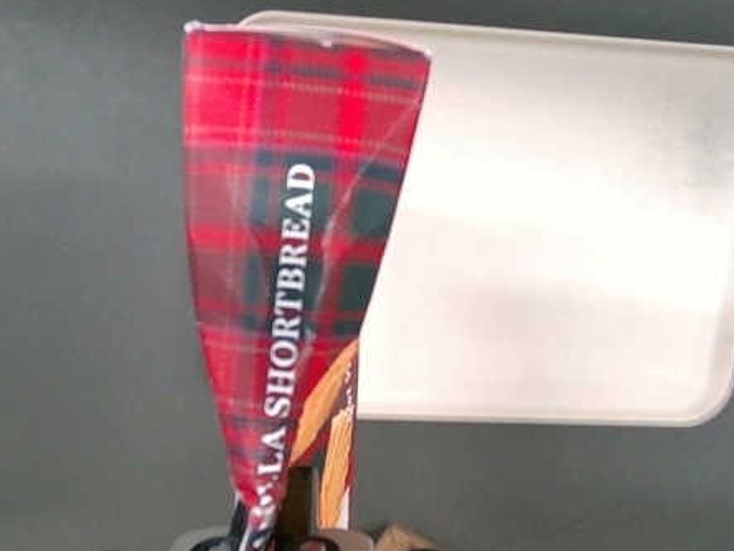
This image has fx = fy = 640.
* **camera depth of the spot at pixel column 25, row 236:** 404 millimetres.
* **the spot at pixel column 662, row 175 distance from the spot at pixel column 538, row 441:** 205 millimetres.
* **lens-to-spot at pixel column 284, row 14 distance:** 399 millimetres.
